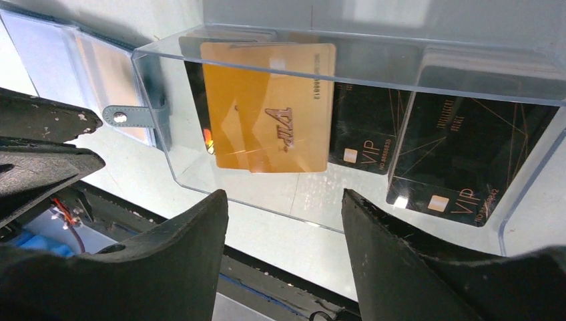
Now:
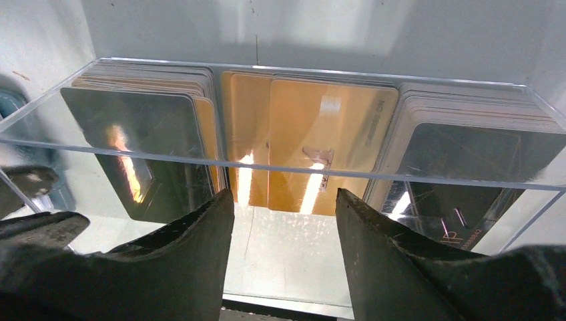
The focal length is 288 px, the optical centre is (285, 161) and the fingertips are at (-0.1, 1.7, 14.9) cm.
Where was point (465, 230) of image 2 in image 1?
[481, 190]
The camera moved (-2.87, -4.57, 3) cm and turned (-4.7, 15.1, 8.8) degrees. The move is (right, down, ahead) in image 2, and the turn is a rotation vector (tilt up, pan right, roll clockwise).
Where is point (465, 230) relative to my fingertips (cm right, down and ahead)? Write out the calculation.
Same point in image 1: (481, 190)
Lens distortion: small
With the camera's turn undone = (481, 190) rotated by (4.7, -15.1, -8.8) degrees = (385, 143)
Parallax in y = 143 - 230 = -87 px
Pixels from centre = 143 - 161 = -18 px
Depth = (focal length * move down - pixels from centre * move ahead) / parallax = (288 * (-4.57) - (-18) * 3) / (-87) = (-1316.16 - (-54)) / (-87) = -1262.16 / (-87) = 14.5 cm
Right of the camera = (x - centre x) * depth / focal length = (465 - 285) * 14.5 / 288 = 9.1 cm
Down from the camera = (y - centre y) * depth / focal length = (230 - 161) * 14.5 / 288 = 3.5 cm
From the fingertips = (right, down, depth) - fingertips = (9.1, 3.5, 14.5) - (-0.1, 1.7, 14.9) = (9.2, 1.8, -0.4) cm
Between the fingers? no
